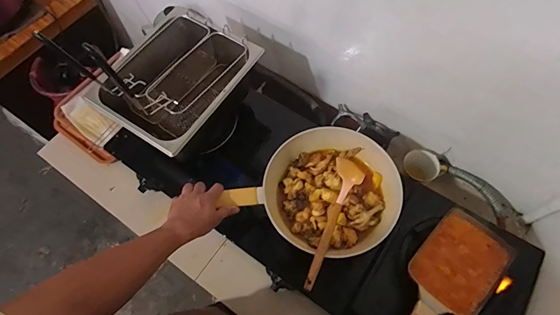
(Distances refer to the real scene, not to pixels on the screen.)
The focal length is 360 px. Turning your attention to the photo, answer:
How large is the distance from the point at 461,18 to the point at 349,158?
35.8 centimetres

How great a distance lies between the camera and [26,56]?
1310mm

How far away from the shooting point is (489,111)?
753 mm

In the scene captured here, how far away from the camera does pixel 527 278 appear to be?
0.759 metres

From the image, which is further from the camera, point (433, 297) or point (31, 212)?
point (31, 212)

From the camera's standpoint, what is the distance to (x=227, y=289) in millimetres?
872

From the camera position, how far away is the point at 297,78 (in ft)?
3.753

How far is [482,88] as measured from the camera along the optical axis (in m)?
0.732

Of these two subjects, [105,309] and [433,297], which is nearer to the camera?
[105,309]

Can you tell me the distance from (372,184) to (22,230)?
1.588 metres

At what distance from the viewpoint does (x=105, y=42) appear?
148.6 centimetres

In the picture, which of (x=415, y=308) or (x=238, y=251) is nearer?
(x=415, y=308)

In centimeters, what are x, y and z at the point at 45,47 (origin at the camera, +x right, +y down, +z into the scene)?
(-85.3, -39.9, 131.6)

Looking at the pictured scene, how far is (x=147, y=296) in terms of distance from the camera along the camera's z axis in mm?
1408

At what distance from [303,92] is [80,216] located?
1.244 meters

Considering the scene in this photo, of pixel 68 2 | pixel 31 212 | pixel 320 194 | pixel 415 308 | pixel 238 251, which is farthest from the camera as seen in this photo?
pixel 31 212

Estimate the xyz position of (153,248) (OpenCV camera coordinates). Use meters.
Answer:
(-0.199, 0.143, 0.569)

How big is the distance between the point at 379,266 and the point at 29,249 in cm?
153.5

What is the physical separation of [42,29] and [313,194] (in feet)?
3.973

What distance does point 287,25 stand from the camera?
91.3cm

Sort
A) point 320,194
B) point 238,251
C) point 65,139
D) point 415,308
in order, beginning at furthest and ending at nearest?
point 65,139 → point 238,251 → point 320,194 → point 415,308

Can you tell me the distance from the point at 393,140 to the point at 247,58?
0.437 metres

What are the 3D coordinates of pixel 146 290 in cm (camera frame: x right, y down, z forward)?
(-51.8, 51.8, 140.8)
